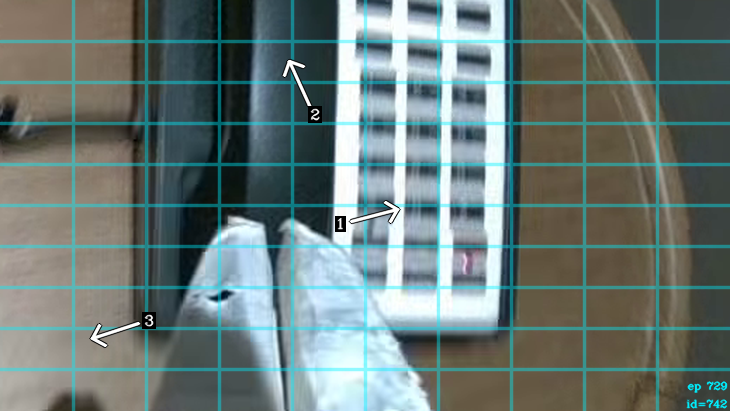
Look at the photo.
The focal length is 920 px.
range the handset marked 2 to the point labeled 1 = 78 mm.
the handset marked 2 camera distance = 312 mm.
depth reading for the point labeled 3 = 334 mm.
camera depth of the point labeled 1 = 360 mm.
